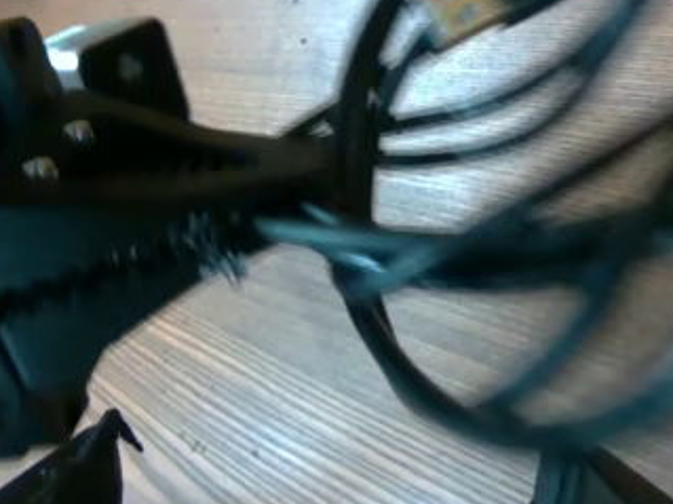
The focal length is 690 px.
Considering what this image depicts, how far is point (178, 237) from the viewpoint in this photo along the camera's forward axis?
14.4 centimetres

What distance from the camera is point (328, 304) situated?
0.401 metres

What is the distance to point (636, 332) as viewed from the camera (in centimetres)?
29.2

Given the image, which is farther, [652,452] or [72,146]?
[652,452]

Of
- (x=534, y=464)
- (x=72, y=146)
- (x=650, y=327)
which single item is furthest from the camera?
(x=534, y=464)

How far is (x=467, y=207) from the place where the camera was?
34.1cm

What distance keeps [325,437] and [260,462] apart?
0.201ft

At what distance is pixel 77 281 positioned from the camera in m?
0.145

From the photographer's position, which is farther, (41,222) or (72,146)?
(72,146)

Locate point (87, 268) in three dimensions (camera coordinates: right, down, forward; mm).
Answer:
(-52, 3, 144)

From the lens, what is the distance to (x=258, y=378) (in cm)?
44.0

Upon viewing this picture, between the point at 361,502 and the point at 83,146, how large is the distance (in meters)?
0.291

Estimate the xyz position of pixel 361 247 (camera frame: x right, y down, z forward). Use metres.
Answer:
(0.005, -0.001, 0.140)

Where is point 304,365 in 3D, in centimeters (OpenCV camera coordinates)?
(-1.9, 6.7, 41.4)

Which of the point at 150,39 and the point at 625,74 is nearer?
the point at 150,39

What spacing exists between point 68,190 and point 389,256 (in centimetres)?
6.7

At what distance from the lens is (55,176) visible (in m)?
0.147

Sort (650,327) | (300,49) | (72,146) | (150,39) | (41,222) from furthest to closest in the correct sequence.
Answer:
(300,49), (650,327), (150,39), (72,146), (41,222)

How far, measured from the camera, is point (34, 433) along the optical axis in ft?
0.532

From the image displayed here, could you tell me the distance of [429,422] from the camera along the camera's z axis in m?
0.359

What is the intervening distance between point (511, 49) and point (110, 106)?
0.214 meters

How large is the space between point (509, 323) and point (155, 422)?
29.9 cm

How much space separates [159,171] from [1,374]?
0.186ft
